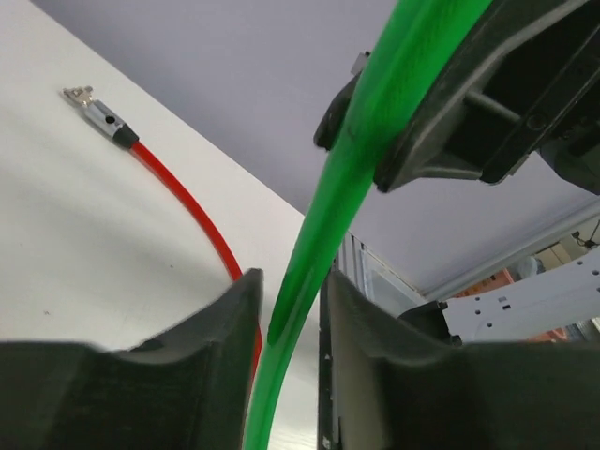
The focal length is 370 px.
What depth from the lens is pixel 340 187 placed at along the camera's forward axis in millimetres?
83

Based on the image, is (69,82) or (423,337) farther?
(69,82)

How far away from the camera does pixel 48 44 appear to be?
0.445 m

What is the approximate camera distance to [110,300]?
319 millimetres

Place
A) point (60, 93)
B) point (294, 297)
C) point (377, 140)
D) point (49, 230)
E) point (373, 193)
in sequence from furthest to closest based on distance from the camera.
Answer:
point (373, 193), point (60, 93), point (49, 230), point (294, 297), point (377, 140)

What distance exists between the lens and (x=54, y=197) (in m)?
0.337

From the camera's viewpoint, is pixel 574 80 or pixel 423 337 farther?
pixel 574 80

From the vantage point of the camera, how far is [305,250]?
0.100 meters

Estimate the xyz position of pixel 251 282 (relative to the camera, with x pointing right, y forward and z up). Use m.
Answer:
(-0.017, 0.125, -0.018)

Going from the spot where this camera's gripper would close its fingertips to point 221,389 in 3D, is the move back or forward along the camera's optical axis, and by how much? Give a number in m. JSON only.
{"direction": "back", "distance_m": 0.070}

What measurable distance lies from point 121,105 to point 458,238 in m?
0.647

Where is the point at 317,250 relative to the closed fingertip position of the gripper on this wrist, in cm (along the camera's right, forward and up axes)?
(0.8, -5.2, 1.3)

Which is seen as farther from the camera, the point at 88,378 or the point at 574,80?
the point at 574,80

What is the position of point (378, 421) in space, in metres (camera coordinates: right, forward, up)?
(0.013, 0.064, -0.034)

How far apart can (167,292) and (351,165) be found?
0.331 metres

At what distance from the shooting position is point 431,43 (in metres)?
0.060

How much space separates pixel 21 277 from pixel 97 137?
0.198 meters

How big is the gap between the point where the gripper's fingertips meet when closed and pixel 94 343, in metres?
0.227

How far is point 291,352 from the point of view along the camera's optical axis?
0.427 feet

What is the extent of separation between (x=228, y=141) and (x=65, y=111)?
0.269m

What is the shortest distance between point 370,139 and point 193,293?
350 millimetres

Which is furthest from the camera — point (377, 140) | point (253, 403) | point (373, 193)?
point (373, 193)

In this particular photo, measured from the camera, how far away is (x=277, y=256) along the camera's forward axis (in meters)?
0.535

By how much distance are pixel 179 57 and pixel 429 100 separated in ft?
1.890

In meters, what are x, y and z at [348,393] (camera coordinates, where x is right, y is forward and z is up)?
(0.012, 0.098, -0.044)

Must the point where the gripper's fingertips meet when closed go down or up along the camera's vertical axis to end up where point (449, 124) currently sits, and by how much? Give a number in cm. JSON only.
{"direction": "up", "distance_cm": 5.0}

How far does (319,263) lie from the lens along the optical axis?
0.101 metres
